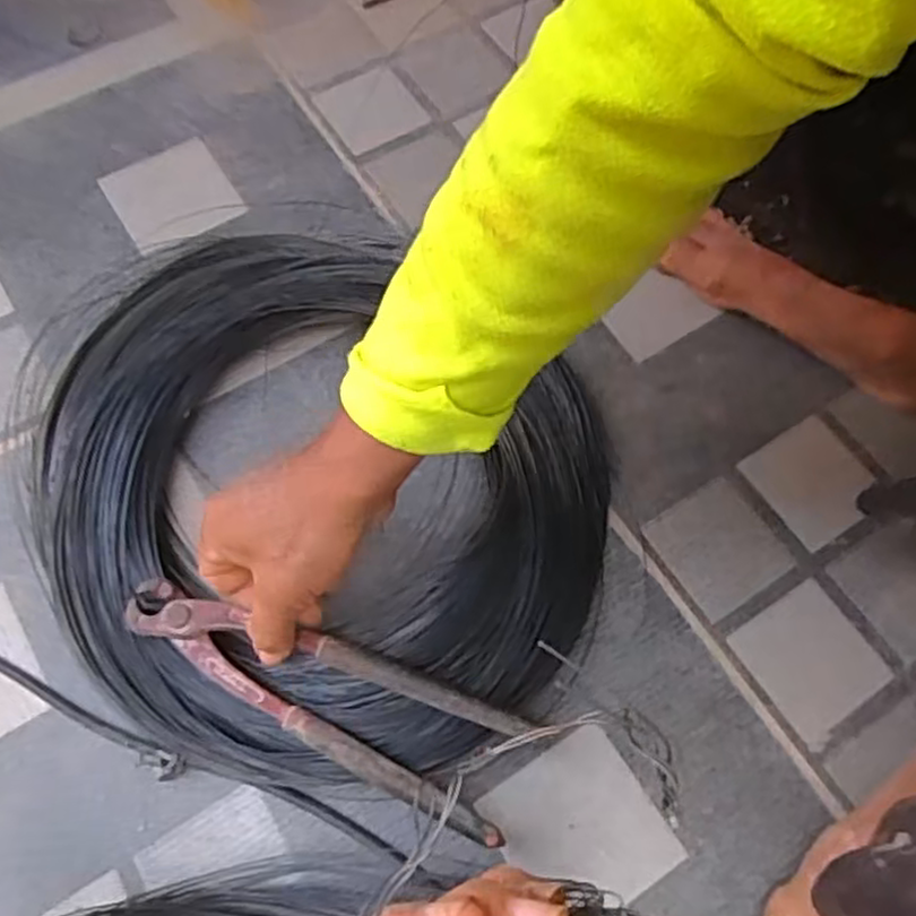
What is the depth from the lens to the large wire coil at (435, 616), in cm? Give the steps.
Opposite edges: (26, 508), (609, 508)
Physical span across the line of sight ≈ 35.8 cm
Span in the image = 609 - 26 = 583 px
Focal length ≈ 810 px
Depth = focal length * physical span / span in the image = 810 * 35.8 / 583 = 49.7 cm
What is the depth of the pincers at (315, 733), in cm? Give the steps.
Opposite edges: (128, 605), (503, 841)
Physical span across the line of sight ≈ 23.0 cm
Span in the image = sqrt((503 - 128)^2 + (841 - 605)^2) = 443 px
Depth = focal length * physical span / span in the image = 810 * 23.0 / 443 = 42.1 cm
